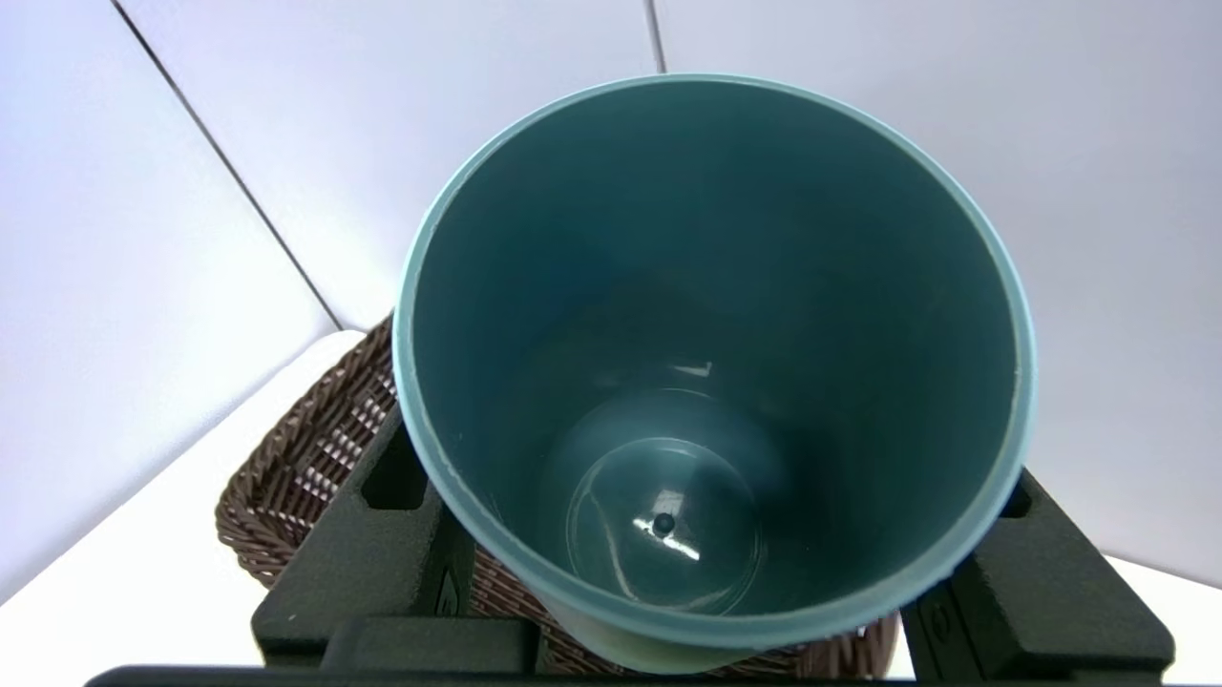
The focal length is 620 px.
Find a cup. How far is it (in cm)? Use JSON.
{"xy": [706, 285], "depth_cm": 12.7}
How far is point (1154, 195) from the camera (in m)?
0.179
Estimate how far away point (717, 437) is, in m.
0.153
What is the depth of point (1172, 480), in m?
0.239
